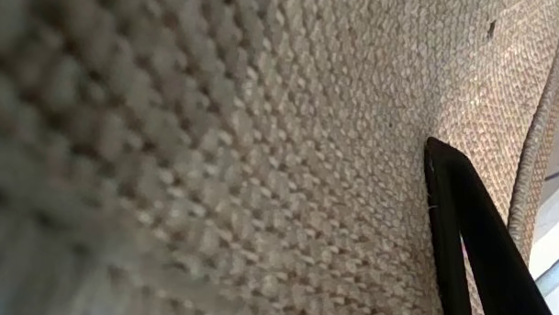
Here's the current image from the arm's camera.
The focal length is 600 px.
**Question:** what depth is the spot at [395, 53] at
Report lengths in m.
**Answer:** 0.103m

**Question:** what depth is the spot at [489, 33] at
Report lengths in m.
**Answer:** 0.137m

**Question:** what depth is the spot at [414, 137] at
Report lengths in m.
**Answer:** 0.111m

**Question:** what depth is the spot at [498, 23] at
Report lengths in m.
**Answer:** 0.140m

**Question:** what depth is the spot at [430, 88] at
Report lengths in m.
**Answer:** 0.116m

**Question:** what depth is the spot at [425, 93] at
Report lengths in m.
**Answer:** 0.114m

